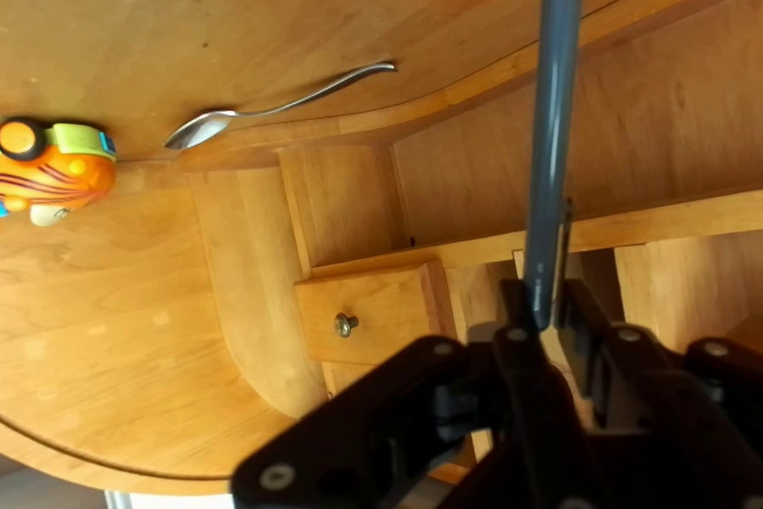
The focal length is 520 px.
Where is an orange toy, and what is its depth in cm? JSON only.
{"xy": [54, 172], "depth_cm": 37.8}
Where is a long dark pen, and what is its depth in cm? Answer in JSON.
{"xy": [552, 156], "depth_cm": 14.2}
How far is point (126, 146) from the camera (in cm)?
49.3
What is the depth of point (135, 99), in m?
0.38
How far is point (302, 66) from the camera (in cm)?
37.6
